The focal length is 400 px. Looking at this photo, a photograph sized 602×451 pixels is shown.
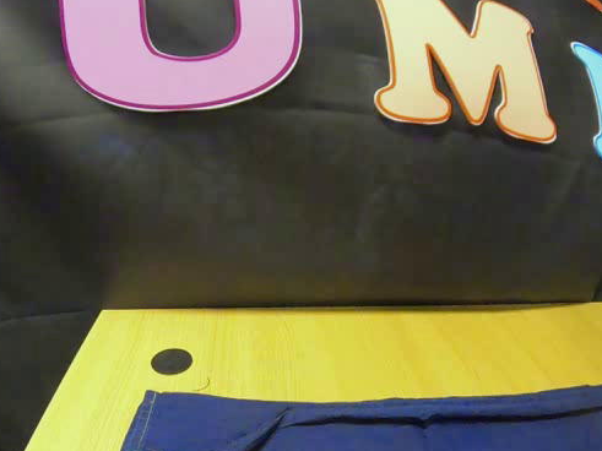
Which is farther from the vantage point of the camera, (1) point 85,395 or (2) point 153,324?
(2) point 153,324

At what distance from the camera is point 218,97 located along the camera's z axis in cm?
43.4

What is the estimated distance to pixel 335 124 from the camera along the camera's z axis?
18.58 inches

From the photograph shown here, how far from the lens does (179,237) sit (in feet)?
1.663

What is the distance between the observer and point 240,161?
473 mm

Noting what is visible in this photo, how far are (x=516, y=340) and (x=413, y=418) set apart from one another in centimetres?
30.5

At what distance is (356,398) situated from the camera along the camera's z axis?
16.07 inches

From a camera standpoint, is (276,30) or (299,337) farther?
(299,337)

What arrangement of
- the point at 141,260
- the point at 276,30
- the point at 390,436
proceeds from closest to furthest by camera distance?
the point at 390,436 → the point at 276,30 → the point at 141,260

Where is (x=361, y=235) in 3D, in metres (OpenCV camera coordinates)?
(0.083, 0.014, 0.540)

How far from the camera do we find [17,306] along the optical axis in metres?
0.492

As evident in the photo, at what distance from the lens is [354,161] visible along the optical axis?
0.494 metres

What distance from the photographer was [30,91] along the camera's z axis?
38.1 cm

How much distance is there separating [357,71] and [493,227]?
323 mm

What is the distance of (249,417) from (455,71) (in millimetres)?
549

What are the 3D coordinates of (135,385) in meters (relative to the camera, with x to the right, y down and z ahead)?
(-0.191, 0.211, 0.392)

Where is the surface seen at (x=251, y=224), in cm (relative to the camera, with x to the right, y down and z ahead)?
(-6.3, -0.1, 51.3)

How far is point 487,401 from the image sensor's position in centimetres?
38.1

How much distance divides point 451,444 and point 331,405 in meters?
0.142

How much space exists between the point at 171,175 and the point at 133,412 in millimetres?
325

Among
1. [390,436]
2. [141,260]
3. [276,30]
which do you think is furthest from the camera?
[141,260]

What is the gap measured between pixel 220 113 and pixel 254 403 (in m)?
0.376
